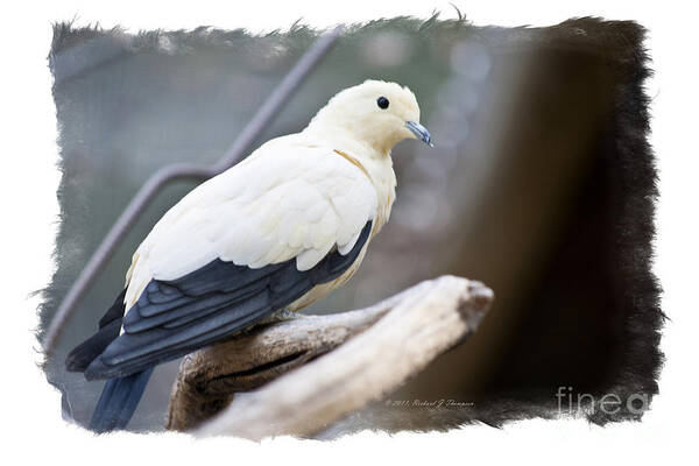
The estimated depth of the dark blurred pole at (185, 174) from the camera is 1.28 metres.
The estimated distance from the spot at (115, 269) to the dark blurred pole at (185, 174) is 0.14 metres.
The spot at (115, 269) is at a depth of 1.26 metres.
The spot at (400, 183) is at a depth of 1.32 metres.
